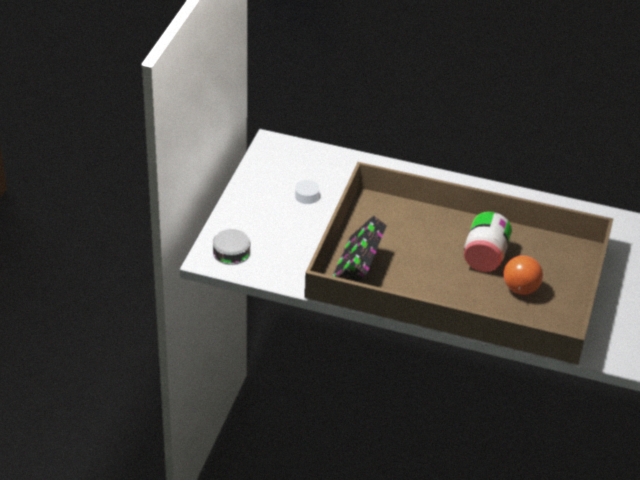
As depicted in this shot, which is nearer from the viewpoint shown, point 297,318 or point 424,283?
point 424,283

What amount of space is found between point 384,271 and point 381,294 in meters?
0.151

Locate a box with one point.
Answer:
(360,250)

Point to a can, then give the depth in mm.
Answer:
(231, 246), 3135 mm

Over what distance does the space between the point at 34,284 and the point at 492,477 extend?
153.2 centimetres

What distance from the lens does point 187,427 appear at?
363.9 cm

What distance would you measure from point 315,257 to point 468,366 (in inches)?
50.06

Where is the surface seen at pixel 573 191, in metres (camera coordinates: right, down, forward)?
(0.859, -0.164, 4.819)

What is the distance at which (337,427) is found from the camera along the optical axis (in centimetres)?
400.8

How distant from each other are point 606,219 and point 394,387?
1136 mm

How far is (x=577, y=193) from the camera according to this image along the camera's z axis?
4.811 metres

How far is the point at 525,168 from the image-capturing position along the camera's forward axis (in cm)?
490.2

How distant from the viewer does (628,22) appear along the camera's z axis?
5605mm

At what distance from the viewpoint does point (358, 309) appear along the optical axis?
3046mm

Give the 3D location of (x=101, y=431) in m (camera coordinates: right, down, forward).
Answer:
(-0.610, 0.535, 3.967)

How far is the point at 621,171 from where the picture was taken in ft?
16.103

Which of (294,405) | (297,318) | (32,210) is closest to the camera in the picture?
(294,405)

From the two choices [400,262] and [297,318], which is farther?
[297,318]

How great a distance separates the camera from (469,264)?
123.64 inches
